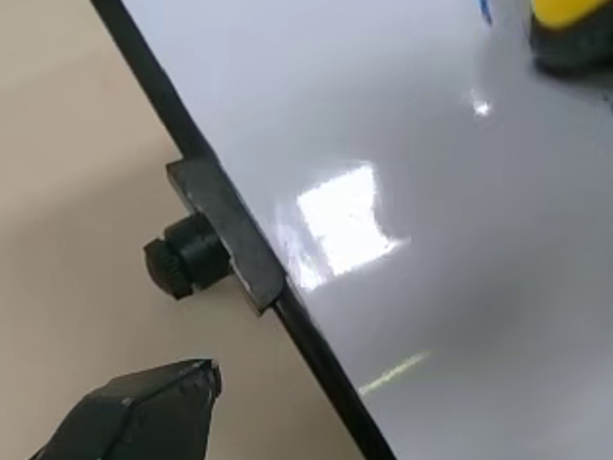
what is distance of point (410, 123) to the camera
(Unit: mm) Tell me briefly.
Point (410, 123) is at a depth of 159 mm.
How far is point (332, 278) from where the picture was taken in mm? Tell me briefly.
From the viewpoint of this photo, point (332, 278) is 148 mm away.
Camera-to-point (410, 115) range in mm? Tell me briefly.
From the viewpoint of this photo, point (410, 115) is 159 mm away.
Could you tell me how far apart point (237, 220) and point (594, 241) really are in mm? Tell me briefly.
The distance from point (237, 220) to point (594, 241) is 74 mm.
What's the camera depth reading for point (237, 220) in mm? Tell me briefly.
The camera is separated from point (237, 220) by 145 mm.
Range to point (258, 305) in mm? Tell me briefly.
Relative to the camera, point (258, 305) sits at a depth of 142 mm.
